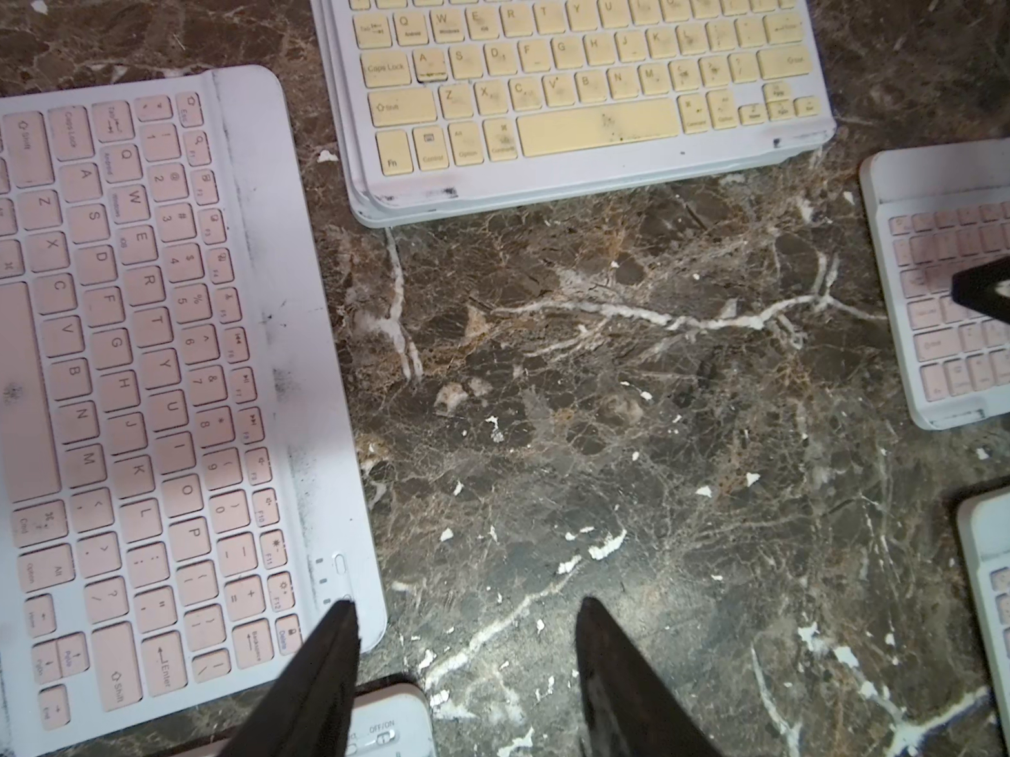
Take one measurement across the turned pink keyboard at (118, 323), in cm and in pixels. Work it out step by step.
True size ≈ 23.1 cm
Edge pixels: (85, 104), (174, 691)
Size in the image = sqrt((174 - 85)^2 + (691 - 104)^2) = 594 px
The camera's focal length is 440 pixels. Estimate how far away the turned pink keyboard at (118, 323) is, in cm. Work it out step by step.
Depth = focal length * true size / size in the image = 440 * 23.1 / 594 = 17.1 cm
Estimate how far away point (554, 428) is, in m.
0.21
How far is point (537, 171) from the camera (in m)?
0.20
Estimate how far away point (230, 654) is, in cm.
17.8
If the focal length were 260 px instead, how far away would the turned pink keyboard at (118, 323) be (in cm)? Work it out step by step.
Depth = focal length * true size / size in the image = 260 * 23.1 / 594 = 10.1 cm
